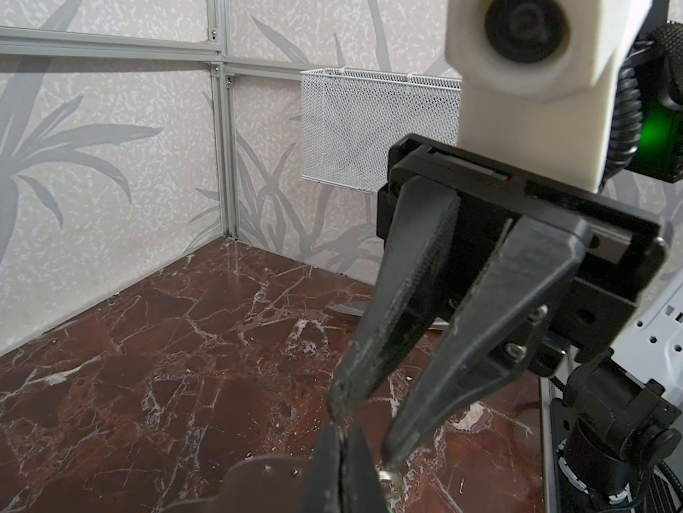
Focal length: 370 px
The surface at (13, 362) is less than 120 cm from camera, true? (Y/N)
Y

What is the depth value of the surface at (170, 201)? Measure in cm. Just the number.
78.0

Tell me the distance between the surface at (239, 95) and the surface at (13, 362). Measure in cm. Just the number.
59.8

Not the pixel distance, the real one: how far is the surface at (658, 298) from the surface at (131, 464)? Measure in cm. Just the number.
57.4

20 cm: is the surface at (658, 298) farther than that from the camera? (Y/N)
Y

What's the depth of the surface at (239, 95) in this frame? Measure in cm. Just the number.
80.5

The surface at (131, 464) closer than 29 cm to the lens? (Y/N)
N

